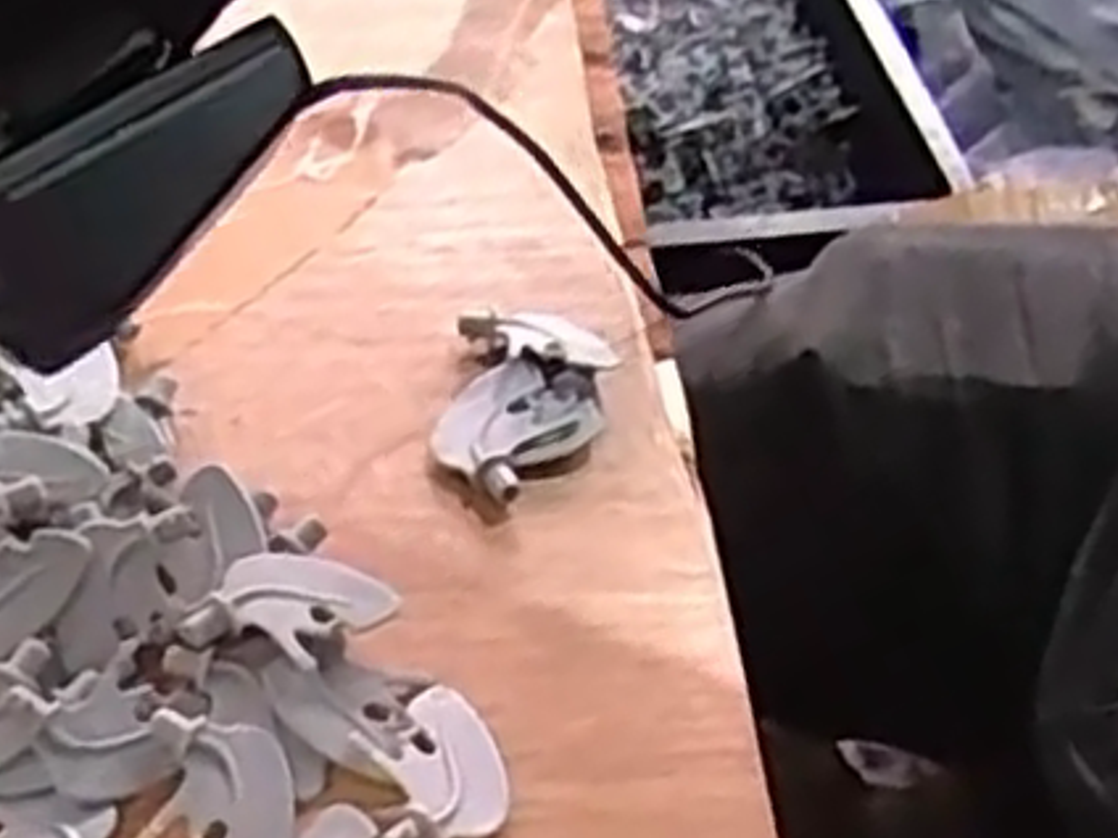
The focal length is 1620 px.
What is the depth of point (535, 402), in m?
0.445
